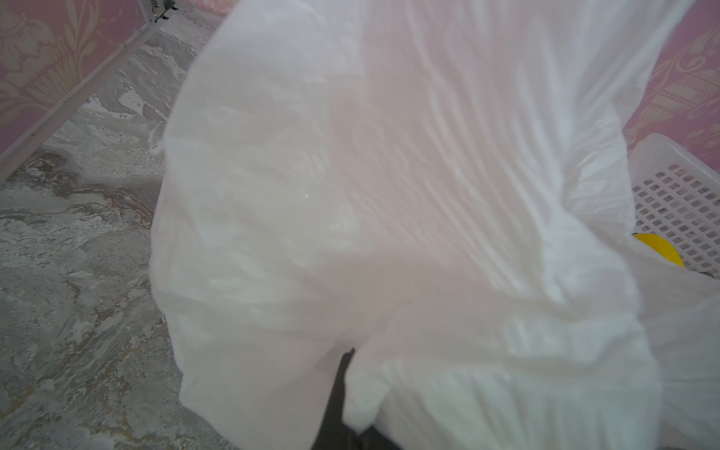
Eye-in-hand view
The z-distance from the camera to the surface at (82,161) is 24 centimetres.
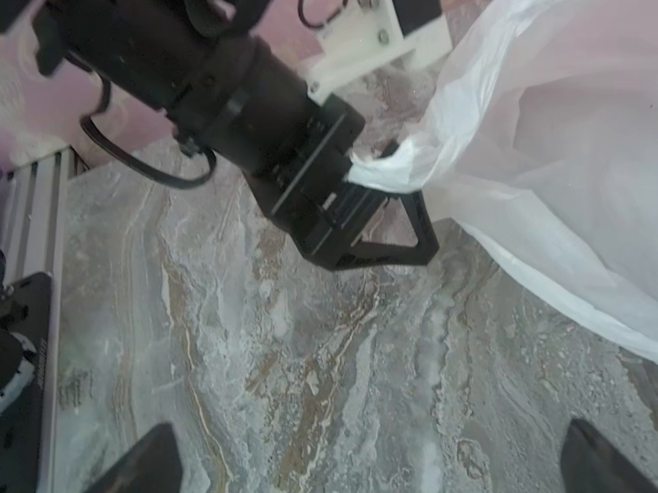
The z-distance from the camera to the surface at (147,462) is 9 centimetres.
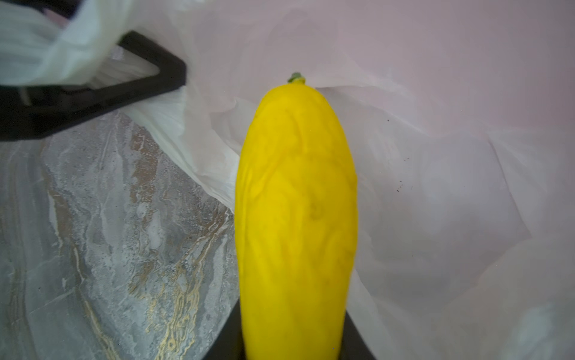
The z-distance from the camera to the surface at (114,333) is 19 centimetres.
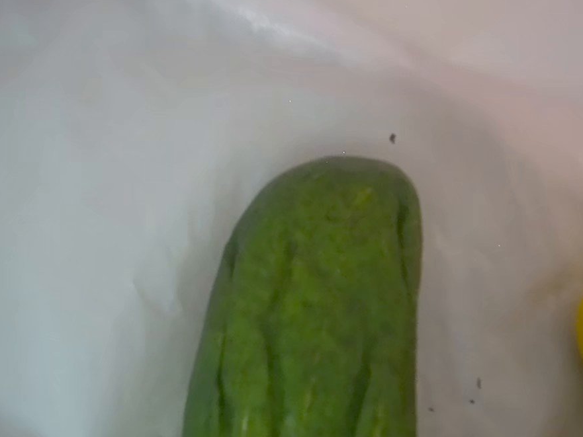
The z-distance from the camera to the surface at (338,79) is 13 centimetres.
